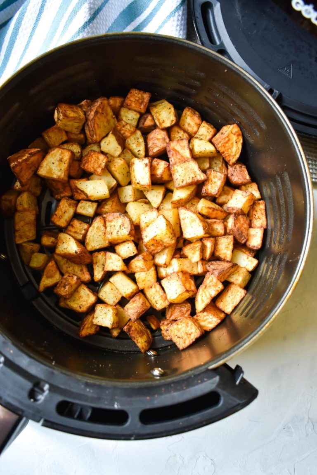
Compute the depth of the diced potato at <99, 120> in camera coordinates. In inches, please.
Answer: 17.3 inches
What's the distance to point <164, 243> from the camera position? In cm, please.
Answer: 43.1 centimeters
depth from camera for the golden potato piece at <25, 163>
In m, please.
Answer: 0.424 meters
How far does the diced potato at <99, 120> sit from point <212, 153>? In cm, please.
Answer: 8.4 centimeters
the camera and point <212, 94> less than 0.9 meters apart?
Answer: yep
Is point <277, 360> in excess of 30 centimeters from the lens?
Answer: yep
